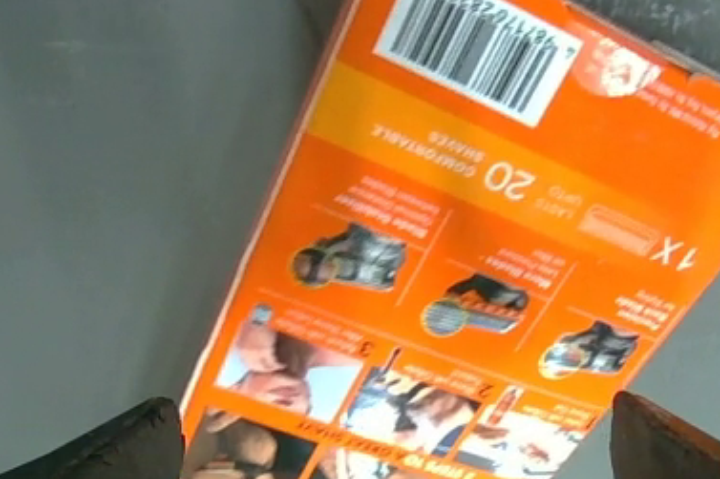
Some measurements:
Operator: Suppose you drive the end effector forward by 6 centimeters. Would you still come up short of the orange pack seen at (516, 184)?
Robot: no
Operator: Is the pointing axis of your fingers within 2 centimeters of the orange pack?
Robot: no
